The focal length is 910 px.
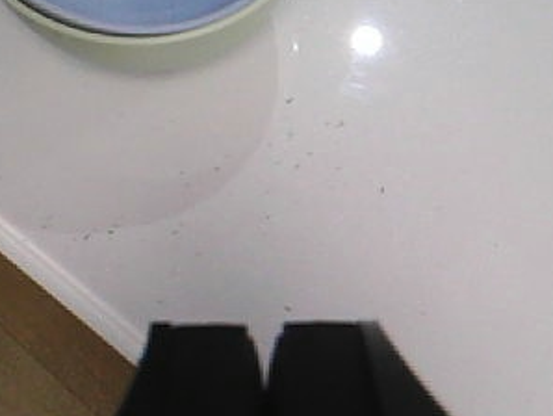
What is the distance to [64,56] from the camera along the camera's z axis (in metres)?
0.375

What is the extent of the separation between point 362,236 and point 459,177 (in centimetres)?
4.8

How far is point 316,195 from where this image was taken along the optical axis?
1.181 feet

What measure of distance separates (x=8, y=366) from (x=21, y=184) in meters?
0.865

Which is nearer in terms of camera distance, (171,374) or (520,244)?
(171,374)

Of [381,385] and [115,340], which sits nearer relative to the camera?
[381,385]

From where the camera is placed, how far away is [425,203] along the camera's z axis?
0.362m

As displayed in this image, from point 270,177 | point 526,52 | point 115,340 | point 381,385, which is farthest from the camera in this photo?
point 526,52

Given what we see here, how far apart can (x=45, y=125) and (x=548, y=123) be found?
20.5 cm

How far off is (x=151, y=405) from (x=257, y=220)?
0.259 m

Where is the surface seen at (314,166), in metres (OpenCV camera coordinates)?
(0.015, -0.017, 0.364)

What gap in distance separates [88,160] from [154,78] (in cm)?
4.5

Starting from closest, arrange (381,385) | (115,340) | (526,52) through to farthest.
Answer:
(381,385), (115,340), (526,52)

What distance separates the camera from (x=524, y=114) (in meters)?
0.379

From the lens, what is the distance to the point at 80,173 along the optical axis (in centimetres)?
35.7

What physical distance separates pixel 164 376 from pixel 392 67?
0.982ft

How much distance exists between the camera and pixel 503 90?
383 mm

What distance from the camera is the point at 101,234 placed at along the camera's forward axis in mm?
348

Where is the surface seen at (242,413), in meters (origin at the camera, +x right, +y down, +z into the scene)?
(-0.004, 0.021, 0.095)

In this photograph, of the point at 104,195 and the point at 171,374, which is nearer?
the point at 171,374

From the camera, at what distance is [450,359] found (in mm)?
340

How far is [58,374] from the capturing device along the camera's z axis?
1.158 meters

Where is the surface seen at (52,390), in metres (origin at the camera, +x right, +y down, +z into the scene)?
(-0.279, 0.227, 1.151)
